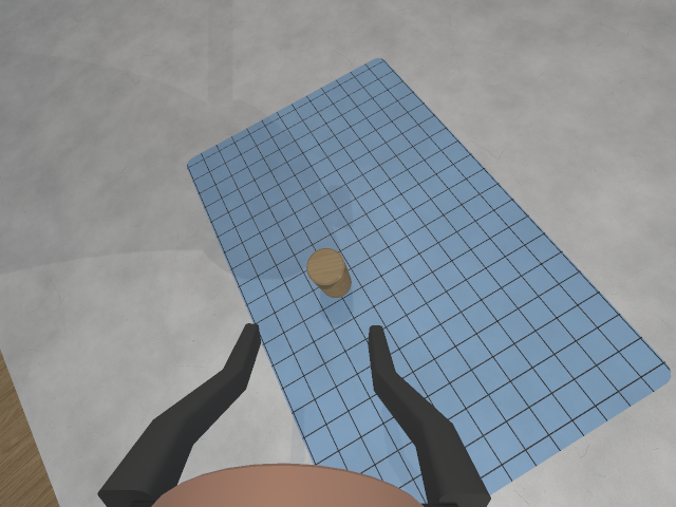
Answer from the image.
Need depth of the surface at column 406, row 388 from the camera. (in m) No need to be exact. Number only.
0.11
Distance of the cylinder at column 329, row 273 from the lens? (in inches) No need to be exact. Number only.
8
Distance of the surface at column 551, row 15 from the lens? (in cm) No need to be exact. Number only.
34
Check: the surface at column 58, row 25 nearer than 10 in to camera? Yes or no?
no
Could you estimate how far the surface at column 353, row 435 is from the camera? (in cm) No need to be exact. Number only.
23
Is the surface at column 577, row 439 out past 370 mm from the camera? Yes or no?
no
